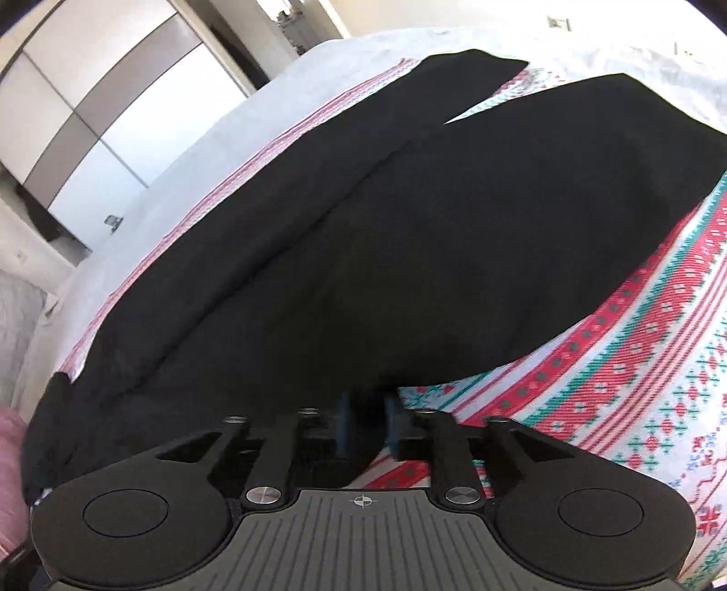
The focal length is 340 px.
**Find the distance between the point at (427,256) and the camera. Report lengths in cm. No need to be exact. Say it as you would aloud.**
Twenty-three centimetres

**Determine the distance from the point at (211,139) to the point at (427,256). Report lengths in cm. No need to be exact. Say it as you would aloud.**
One hundred nine centimetres

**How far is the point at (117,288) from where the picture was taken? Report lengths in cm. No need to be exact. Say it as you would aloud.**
Fifty-nine centimetres

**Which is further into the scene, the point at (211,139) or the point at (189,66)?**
The point at (189,66)

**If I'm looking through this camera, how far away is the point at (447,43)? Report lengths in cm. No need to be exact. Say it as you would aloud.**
Forty-nine centimetres

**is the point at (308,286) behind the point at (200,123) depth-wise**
No

